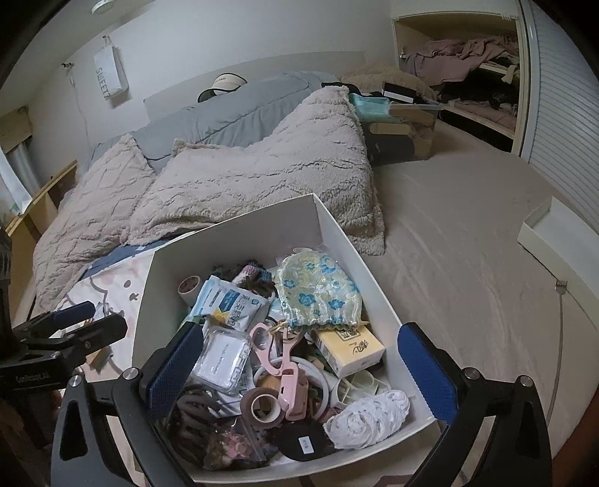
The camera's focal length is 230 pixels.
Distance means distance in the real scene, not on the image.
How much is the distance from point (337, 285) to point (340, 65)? 122.0 cm
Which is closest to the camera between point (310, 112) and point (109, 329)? point (109, 329)
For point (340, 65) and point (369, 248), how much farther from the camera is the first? 48.8 cm
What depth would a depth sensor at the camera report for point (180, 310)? 32.2 cm
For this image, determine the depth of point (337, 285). 26.1 cm
